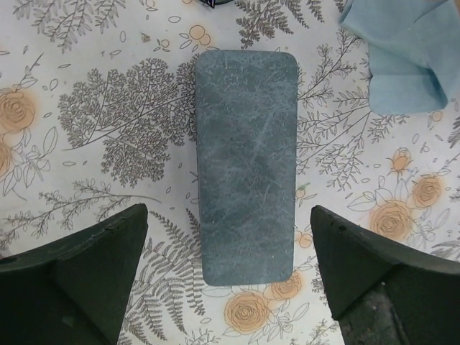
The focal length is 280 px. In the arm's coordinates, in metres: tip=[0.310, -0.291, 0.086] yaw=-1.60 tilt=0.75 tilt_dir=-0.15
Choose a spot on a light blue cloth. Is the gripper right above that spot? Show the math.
Light blue cloth: pixel (412, 35)
Where the gripper would land: (221, 197)
Gap right in the picture: about 0.151 m
Gap up in the picture: about 0.122 m
Picture right, in the arm's axes = (cos(yaw), sin(yaw)) = (cos(-1.60), sin(-1.60)) = (-0.029, -1.000)
Picture up, in the arm's axes = (-sin(yaw), cos(yaw)) = (1.000, -0.029)
Move = gap right * picture right + gap up * picture up = 0.151 * (-0.029, -1.000) + 0.122 * (1.000, -0.029) = (0.118, -0.155) m
New position = tip + move = (0.310, -0.291) + (0.118, -0.155) = (0.428, -0.446) m
Length of the move = sqrt(0.118^2 + (-0.155)^2) = 0.195 m
Lined up (within 0.02 m)? 0.195 >= 0.02, so no
